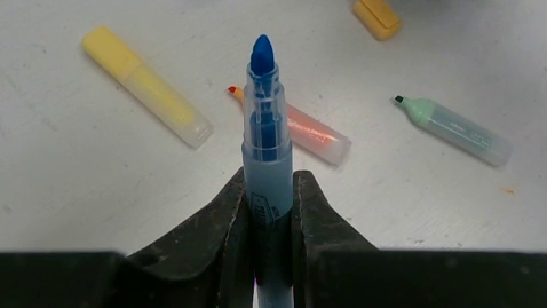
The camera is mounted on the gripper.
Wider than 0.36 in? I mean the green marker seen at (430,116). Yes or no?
yes
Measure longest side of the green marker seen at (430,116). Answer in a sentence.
The estimated length of the green marker seen at (430,116) is 4.2 in.
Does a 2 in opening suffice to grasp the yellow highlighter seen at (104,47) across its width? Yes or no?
yes
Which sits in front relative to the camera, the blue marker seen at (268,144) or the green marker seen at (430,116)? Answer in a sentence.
Of the blue marker seen at (268,144) and the green marker seen at (430,116), the one in front from the camera's view is the blue marker.
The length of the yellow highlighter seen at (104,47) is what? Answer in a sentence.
The maximum extent of the yellow highlighter seen at (104,47) is roughly 4.6 in.
